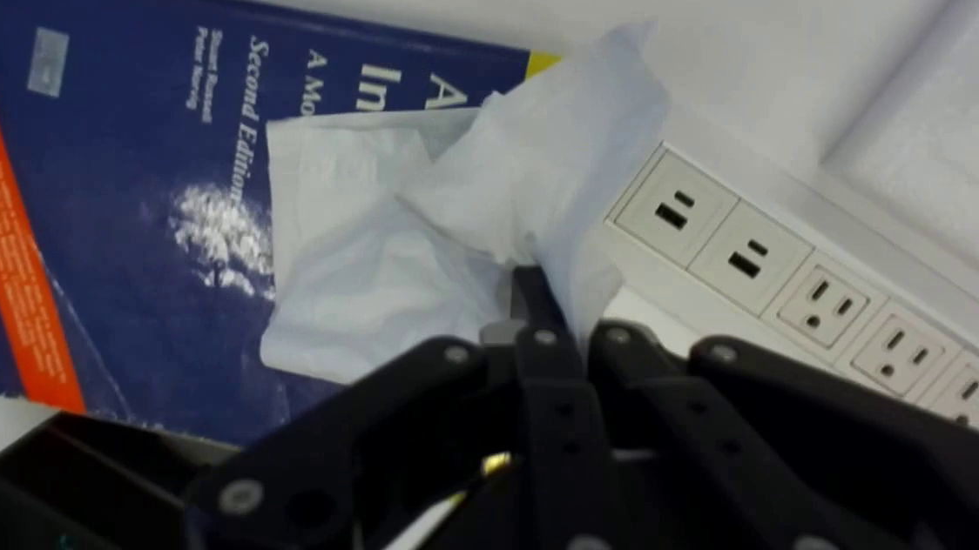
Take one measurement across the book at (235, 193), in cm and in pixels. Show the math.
True size ≈ 17.7 cm
Opposite edges: (192, 435), (270, 5)
Apparent size = √((270 − 192)² + (435 − 5)²) = 437 px
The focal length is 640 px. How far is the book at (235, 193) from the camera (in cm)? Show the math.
Depth = focal length × true size ÷ apparent size = 640 × 17.7 ÷ 437 = 25.9 cm
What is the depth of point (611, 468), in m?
0.084
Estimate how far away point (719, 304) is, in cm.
28.4
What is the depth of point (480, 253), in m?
0.176
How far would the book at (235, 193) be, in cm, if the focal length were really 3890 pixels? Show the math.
Depth = focal length × true size ÷ apparent size = 3890 × 17.7 ÷ 437 = 157.6 cm
